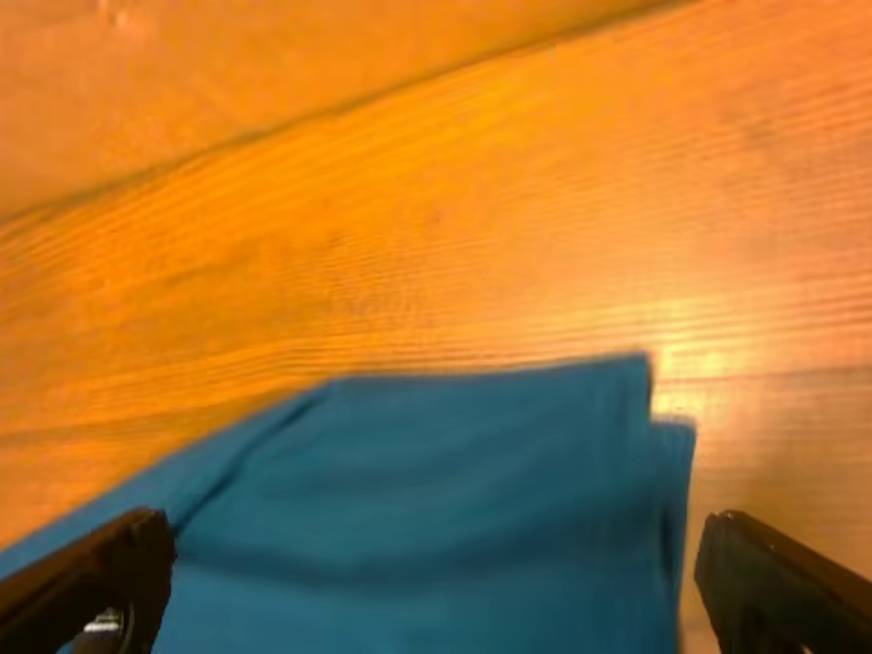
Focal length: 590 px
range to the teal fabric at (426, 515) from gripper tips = 18.0 centimetres
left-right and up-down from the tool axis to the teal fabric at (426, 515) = left: 0.5 centimetres; down: 11.8 centimetres
